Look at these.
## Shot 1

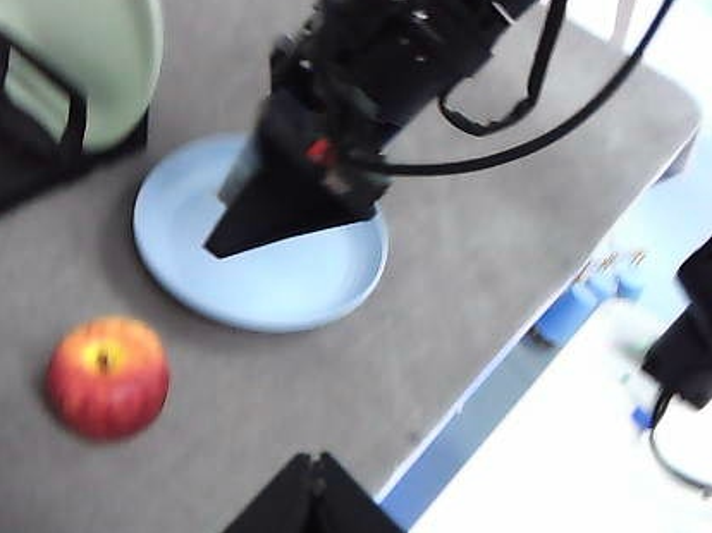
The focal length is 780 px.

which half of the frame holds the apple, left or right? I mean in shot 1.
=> left
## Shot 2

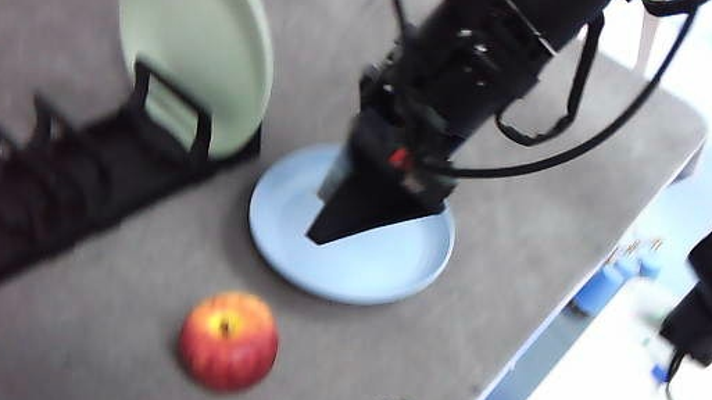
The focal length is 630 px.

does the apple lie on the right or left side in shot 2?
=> left
